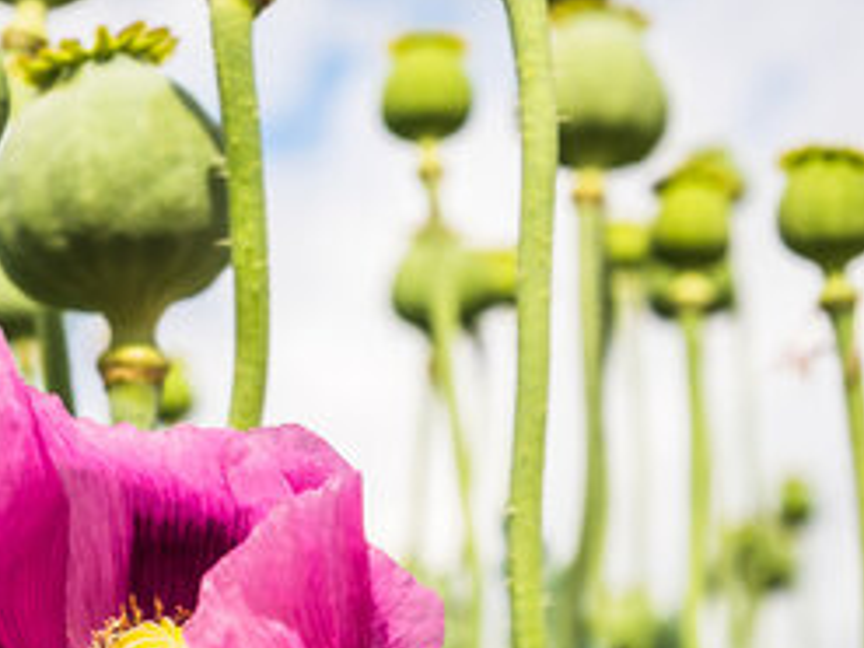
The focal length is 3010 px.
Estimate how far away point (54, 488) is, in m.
0.499
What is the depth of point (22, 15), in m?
0.682
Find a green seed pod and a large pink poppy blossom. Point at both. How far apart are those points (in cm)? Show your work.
Green seed pod: pixel (110, 187), depth ≈ 56.7 cm
Large pink poppy blossom: pixel (113, 628), depth ≈ 50.2 cm
Offset in the image plane ≈ 7.9 cm
Depth offset = 56.7 - 50.2 = 6.5 cm
Distance = √(offset in the image plane² + depth offset²) = √(7.9² + 6.5²) = 10.2 cm
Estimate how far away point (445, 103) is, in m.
0.943
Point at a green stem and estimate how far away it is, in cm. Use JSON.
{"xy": [466, 541], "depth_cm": 89.2}
